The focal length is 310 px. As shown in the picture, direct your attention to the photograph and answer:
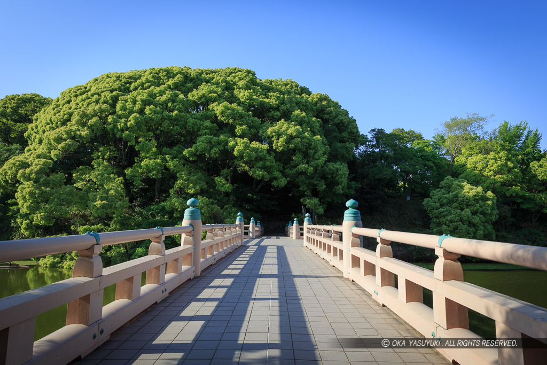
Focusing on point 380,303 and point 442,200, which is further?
point 442,200

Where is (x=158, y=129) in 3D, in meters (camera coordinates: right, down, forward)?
(-7.83, -3.65, 21.00)

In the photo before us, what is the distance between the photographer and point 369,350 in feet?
8.69

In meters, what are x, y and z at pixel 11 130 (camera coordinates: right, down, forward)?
(-20.79, -4.11, 24.38)

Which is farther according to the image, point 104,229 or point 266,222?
point 266,222

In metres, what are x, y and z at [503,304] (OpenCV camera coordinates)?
(1.36, 0.72, 1.82)

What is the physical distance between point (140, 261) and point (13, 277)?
1662 cm

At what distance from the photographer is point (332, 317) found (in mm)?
3557

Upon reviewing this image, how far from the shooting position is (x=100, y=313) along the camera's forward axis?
267cm

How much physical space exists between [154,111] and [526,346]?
2100 centimetres

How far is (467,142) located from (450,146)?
1.52 meters

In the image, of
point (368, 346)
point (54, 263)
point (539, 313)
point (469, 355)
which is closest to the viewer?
point (539, 313)

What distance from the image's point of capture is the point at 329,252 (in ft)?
28.0

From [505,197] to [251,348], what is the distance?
3418 cm

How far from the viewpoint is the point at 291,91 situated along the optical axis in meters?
26.5

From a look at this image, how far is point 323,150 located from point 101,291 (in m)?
21.0

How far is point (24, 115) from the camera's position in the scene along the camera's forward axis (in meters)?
25.6

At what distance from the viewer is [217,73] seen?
25.2m

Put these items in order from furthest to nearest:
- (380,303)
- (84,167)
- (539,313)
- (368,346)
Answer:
(84,167) > (380,303) > (368,346) > (539,313)

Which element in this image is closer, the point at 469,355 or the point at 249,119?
the point at 469,355

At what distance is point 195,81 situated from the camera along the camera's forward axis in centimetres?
2402

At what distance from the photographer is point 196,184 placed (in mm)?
19266

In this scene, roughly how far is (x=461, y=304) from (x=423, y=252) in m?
23.2
